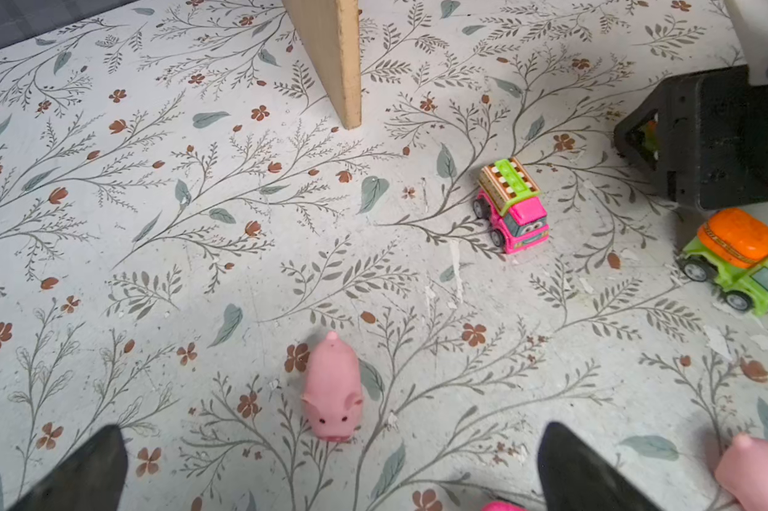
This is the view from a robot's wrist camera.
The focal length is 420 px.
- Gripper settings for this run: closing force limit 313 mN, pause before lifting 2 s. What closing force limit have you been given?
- 313 mN
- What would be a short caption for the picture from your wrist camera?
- Toys scattered on a floral surface
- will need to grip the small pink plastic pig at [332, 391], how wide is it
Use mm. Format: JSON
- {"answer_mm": 31}
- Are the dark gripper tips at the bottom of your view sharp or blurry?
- Blurry
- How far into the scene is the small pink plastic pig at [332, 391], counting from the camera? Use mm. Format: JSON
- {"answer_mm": 209}
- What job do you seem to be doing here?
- Probably picking up small toys
